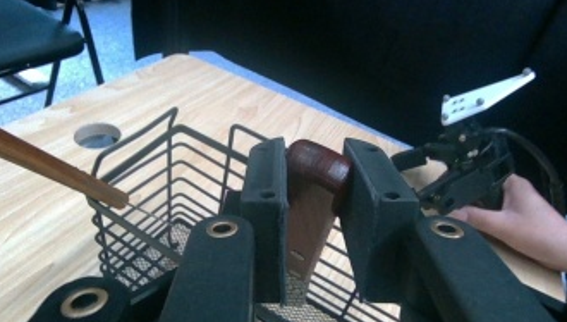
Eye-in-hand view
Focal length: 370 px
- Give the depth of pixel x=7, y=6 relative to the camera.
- 40.6 inches
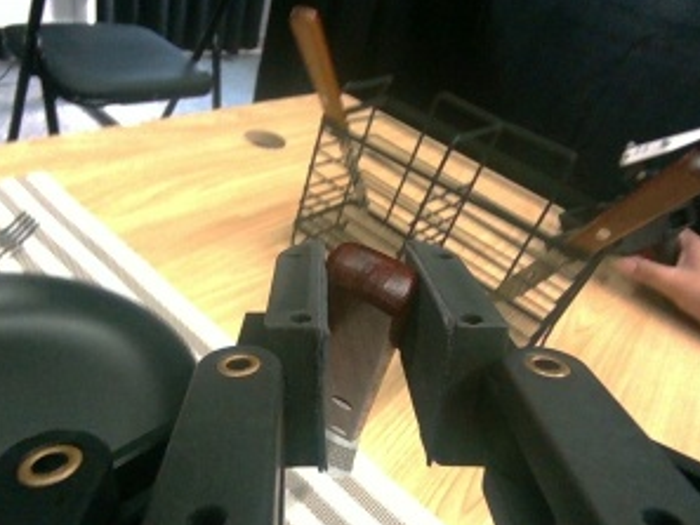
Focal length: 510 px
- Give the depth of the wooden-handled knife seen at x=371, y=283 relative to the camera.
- 3.8 inches
